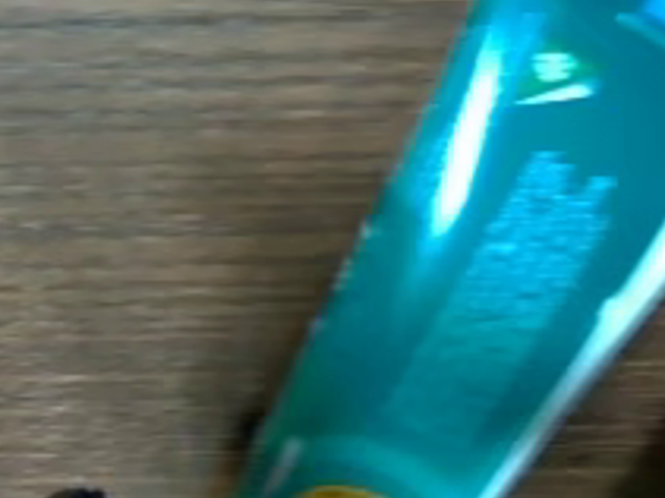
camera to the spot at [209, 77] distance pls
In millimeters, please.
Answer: 99 millimeters.
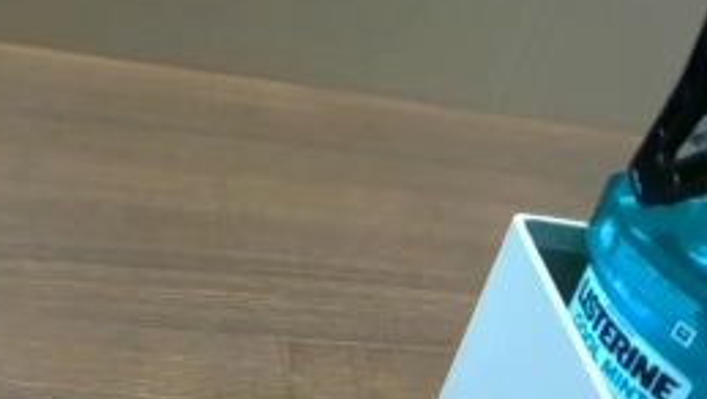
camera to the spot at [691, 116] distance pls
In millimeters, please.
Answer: 259 millimeters.
